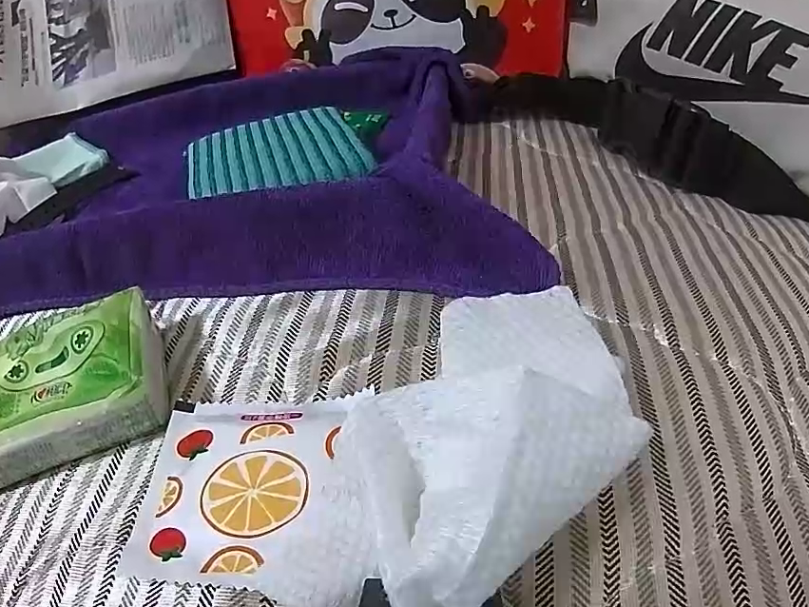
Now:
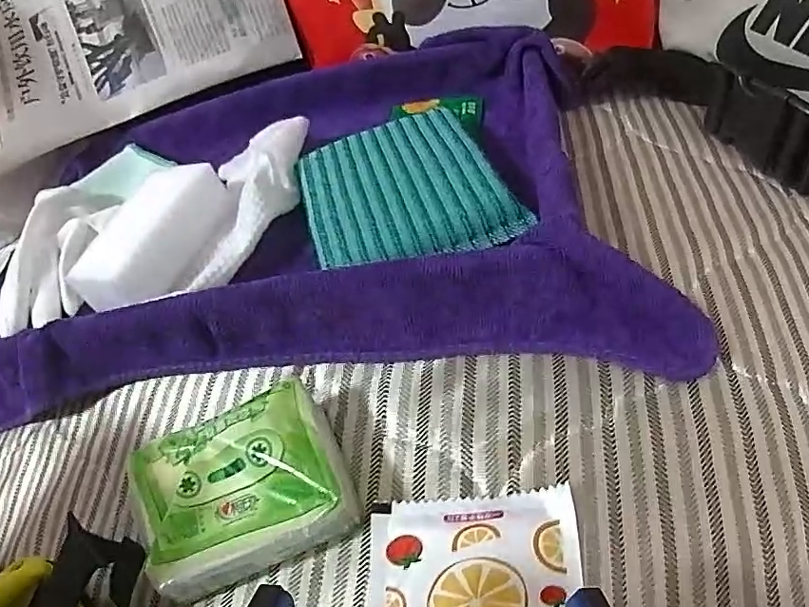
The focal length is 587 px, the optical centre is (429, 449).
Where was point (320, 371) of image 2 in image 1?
[170, 304]
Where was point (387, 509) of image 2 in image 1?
[190, 408]
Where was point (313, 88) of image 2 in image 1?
[239, 92]
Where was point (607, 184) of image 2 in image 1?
[486, 174]
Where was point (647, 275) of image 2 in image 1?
[484, 205]
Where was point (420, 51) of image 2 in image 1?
[339, 67]
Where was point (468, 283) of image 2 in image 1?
[310, 211]
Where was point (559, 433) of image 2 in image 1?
[378, 351]
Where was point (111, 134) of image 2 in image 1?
[57, 122]
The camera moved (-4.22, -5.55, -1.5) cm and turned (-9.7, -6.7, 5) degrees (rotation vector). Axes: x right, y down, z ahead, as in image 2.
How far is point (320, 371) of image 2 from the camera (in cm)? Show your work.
Same point in image 1: (170, 304)
Lens distortion: too large to triangulate
Depth ~ 22.7 cm
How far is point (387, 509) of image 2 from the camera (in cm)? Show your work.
Same point in image 1: (190, 408)
Lens distortion: too large to triangulate
Depth ~ 18.9 cm
